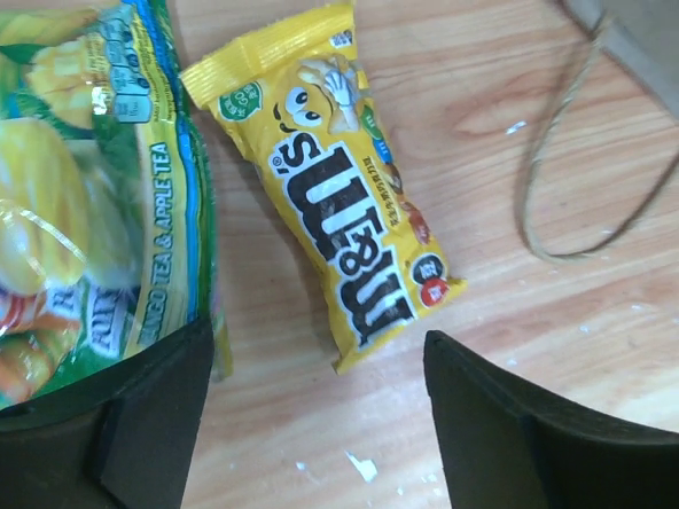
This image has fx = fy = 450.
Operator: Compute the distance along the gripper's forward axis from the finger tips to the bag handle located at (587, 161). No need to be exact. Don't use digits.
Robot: Nine centimetres.
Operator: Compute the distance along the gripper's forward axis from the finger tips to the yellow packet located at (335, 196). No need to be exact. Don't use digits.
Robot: Four centimetres.
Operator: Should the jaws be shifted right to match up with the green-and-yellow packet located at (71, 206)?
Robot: No.
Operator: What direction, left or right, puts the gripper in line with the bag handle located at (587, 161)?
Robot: Right.
